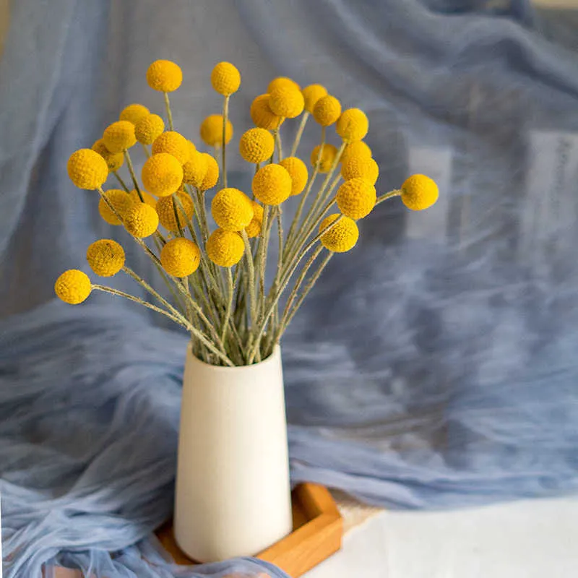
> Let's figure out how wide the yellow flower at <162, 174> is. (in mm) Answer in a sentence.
To fit around the yellow flower at <162, 174>, the fingers should spread 28 mm.
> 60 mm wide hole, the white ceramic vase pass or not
No
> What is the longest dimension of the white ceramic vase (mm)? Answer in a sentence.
In real life, the white ceramic vase is about 142 mm long.
